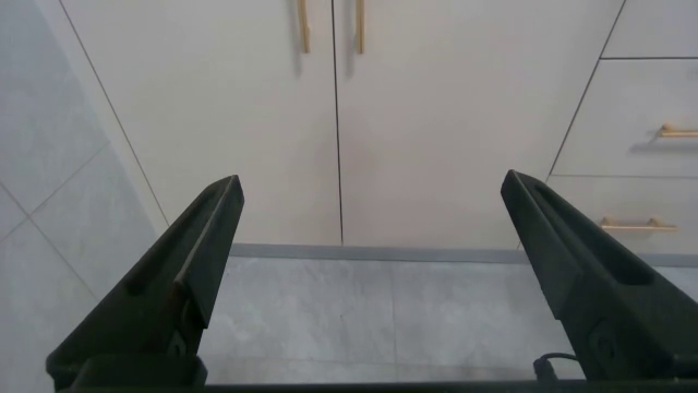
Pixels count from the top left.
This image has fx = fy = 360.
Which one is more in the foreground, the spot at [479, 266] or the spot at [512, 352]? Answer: the spot at [512, 352]
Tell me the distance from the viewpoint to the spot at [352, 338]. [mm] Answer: 822 mm
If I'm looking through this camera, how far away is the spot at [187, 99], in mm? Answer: 611 mm
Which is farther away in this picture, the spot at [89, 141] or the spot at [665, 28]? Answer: the spot at [89, 141]
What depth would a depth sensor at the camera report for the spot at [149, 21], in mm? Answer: 525 mm
